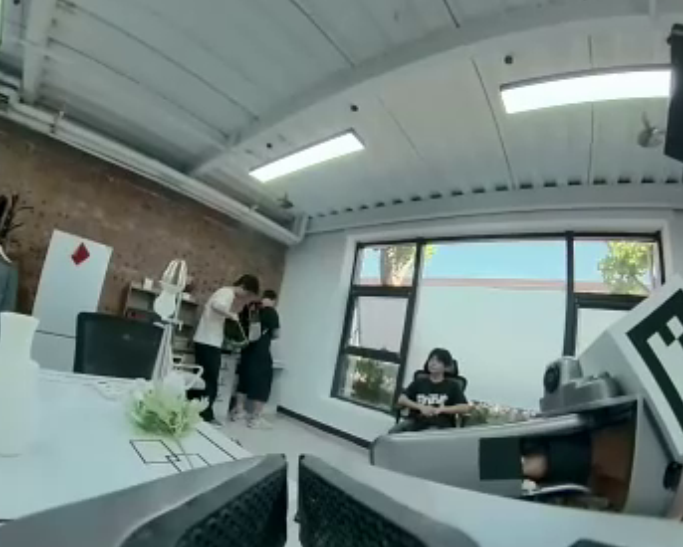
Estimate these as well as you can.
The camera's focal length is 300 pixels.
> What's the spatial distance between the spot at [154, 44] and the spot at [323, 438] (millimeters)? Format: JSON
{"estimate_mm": 4091}
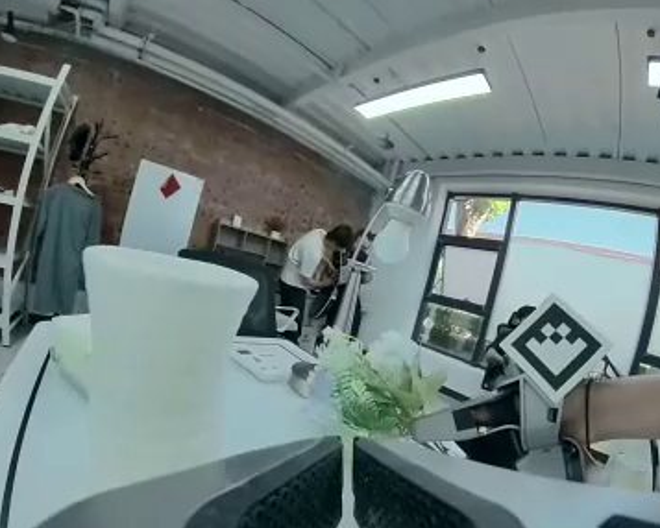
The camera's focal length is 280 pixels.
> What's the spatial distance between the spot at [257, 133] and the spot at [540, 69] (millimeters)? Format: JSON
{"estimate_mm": 2749}
